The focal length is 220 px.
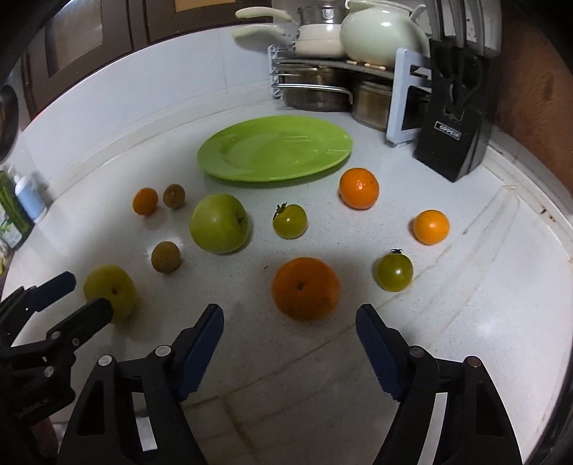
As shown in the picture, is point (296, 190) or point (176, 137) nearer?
point (296, 190)

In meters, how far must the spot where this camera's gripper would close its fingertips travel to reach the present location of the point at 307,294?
0.014

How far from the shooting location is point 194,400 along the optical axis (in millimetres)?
108

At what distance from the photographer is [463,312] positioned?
0.438 feet

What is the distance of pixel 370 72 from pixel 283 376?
39.1 centimetres

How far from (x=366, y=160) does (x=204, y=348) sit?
11.58 inches

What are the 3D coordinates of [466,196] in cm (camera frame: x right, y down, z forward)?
(24.3, -6.8, 22.8)

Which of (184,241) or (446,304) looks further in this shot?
(184,241)

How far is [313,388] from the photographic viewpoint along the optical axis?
11.5 centimetres

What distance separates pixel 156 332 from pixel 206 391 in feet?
0.203

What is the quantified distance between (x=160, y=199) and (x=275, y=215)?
0.567 feet

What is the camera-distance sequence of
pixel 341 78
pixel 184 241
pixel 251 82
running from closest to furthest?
pixel 184 241 < pixel 341 78 < pixel 251 82

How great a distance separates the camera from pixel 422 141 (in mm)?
261

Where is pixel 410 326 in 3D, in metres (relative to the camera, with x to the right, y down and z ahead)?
(0.087, 0.058, 0.135)

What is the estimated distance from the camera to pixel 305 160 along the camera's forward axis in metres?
0.269

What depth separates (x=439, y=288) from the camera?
0.150 meters

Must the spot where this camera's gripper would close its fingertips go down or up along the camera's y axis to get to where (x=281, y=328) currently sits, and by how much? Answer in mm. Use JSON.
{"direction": "down", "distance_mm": 20}

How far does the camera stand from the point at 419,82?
0.731 ft

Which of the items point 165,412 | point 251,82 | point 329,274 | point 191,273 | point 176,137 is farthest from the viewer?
point 251,82

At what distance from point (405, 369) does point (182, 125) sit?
608 mm

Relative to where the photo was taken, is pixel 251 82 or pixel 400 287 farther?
pixel 251 82

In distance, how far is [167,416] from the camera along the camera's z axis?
0.040 meters

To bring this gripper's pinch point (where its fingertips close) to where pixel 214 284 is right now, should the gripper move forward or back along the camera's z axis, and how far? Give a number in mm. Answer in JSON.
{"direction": "forward", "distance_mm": 37}

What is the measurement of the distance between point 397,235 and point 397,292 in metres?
0.064

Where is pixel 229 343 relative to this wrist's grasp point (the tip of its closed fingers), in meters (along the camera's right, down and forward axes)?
(-0.042, 0.030, 0.006)

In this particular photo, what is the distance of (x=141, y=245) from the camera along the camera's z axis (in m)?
0.198

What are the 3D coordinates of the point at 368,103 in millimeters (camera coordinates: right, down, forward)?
(146, -264, 329)
